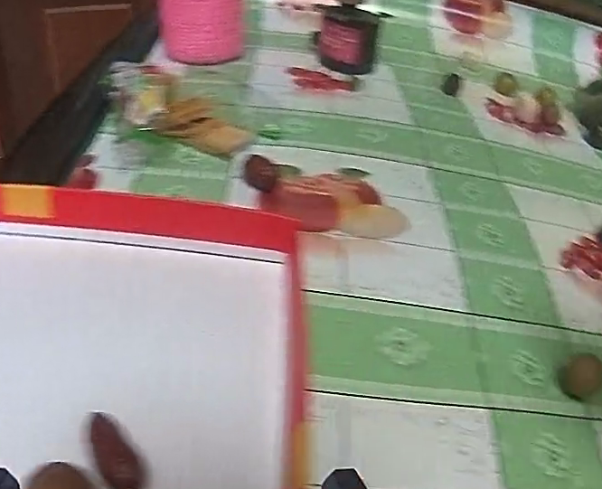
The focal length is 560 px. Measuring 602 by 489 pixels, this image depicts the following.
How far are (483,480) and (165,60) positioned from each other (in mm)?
445

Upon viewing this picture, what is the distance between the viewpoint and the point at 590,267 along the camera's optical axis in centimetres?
32.9

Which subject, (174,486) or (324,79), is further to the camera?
(324,79)

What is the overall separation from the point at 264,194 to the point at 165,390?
0.157 m

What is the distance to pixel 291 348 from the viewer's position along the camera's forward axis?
0.227 metres

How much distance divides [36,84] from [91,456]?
141.6cm

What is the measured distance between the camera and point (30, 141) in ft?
1.240

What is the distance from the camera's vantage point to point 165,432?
0.193 metres

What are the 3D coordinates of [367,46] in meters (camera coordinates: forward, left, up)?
(0.497, -0.068, 0.184)

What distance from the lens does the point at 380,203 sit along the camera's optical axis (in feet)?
1.129

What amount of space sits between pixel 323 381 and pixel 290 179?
156 millimetres

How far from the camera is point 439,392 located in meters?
0.237

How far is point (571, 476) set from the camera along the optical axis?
209 mm

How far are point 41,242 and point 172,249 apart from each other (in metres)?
0.067

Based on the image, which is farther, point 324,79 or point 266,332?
point 324,79

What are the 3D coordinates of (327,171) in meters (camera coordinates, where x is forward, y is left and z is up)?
(0.366, -0.018, 0.048)

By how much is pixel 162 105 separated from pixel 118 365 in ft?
0.603

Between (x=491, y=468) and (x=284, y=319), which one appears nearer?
(x=491, y=468)

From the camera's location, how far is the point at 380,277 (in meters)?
0.290

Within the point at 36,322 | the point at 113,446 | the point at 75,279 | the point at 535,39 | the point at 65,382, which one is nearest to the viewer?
the point at 113,446

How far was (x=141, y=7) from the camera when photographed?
1.237 m

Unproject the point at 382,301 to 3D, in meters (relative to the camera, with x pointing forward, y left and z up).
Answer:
(0.278, -0.041, -0.027)

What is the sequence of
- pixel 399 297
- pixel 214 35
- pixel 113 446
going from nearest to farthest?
pixel 113 446 → pixel 399 297 → pixel 214 35
